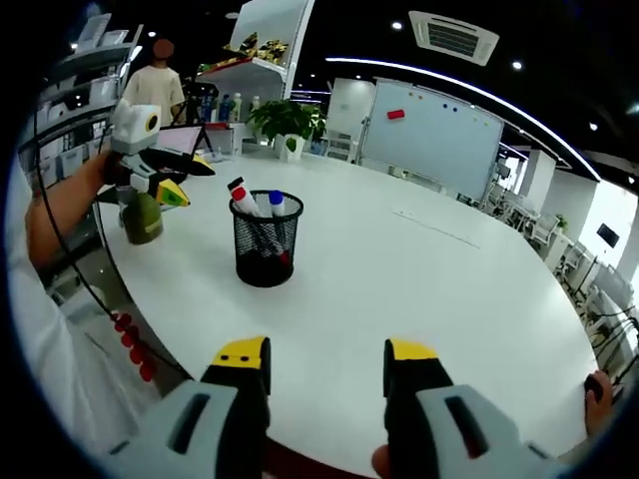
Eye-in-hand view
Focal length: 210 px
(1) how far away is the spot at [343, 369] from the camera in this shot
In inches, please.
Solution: 6.9 inches
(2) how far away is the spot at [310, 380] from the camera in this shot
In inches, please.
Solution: 6.3 inches
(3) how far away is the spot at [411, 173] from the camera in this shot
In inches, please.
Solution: 50.0 inches
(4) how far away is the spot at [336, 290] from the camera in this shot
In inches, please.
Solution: 10.6 inches
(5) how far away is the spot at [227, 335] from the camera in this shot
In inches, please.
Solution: 7.1 inches
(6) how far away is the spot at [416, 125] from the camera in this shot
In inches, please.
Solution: 43.9 inches
